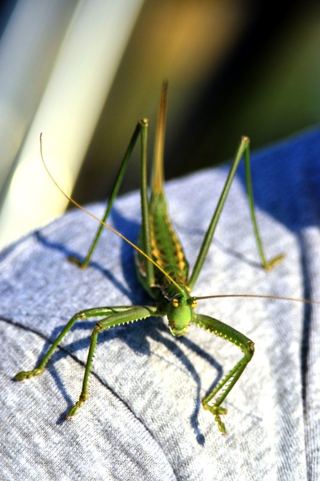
**Looking at this photo, what's the depth of the insect seen at [164, 269]? No need to be exact.**
8 inches

